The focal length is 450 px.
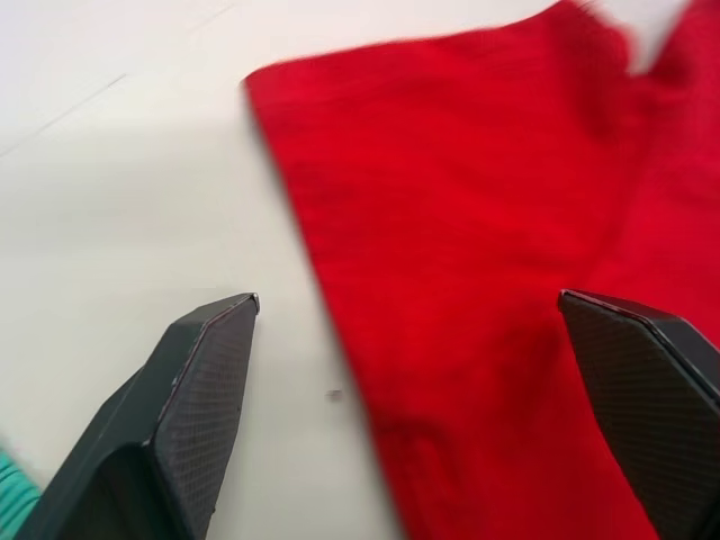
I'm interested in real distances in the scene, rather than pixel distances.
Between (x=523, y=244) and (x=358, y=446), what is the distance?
0.061m

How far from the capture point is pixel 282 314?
10.7 centimetres

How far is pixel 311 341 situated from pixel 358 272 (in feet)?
0.064

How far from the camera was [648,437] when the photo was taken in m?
0.069

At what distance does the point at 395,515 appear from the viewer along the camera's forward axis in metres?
0.087

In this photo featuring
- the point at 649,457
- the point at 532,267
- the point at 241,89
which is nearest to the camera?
the point at 649,457

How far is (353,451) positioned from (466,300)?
0.041 m

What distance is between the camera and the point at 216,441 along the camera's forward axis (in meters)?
0.072

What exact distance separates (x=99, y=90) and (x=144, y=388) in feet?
0.434

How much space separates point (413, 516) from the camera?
0.086 meters

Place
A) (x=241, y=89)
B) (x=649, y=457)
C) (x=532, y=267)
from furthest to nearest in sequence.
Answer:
(x=241, y=89) → (x=532, y=267) → (x=649, y=457)

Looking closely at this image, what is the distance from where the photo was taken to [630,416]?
73 millimetres

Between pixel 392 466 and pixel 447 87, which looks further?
pixel 447 87

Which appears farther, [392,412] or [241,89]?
[241,89]

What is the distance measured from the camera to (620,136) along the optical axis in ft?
0.427

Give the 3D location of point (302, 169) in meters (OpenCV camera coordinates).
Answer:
(-0.016, -0.027, 0.120)

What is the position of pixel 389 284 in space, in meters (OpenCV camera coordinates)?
(0.007, 0.003, 0.104)

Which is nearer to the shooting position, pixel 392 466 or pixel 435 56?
pixel 392 466

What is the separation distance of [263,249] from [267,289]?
1.2 cm

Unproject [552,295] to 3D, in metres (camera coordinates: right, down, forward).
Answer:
(0.043, 0.006, 0.098)

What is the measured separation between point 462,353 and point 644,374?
0.035 meters

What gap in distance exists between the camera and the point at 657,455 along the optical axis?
0.219 feet

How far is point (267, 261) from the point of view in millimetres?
114
